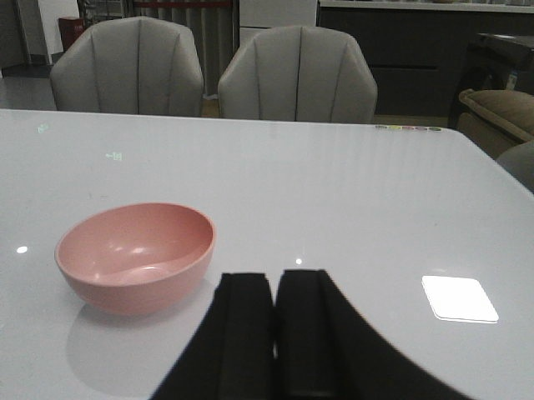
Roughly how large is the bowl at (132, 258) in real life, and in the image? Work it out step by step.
Real span: about 12.4 cm
Opposite edges: (64, 277), (215, 239)
Span in the image = sqrt((215 - 64)^2 + (277 - 239)^2) = 156 px
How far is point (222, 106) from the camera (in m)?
1.237
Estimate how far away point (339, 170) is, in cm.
66.3
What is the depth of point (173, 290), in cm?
32.7
